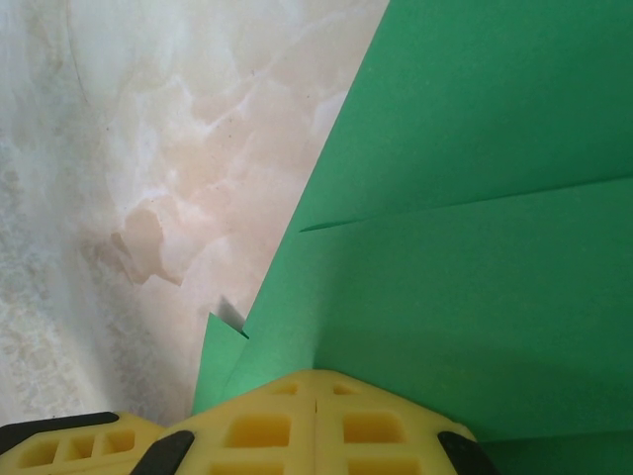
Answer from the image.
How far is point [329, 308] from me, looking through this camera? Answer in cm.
Around 8.1 cm.
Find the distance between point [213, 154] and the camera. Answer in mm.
Roughly 99 mm from the viewpoint.
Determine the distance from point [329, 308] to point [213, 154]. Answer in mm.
Roughly 50 mm.
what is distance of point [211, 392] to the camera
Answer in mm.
Approximately 124 mm.
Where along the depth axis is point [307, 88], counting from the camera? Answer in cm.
It's roughly 7.6 cm from the lens.
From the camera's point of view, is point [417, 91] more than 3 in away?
no
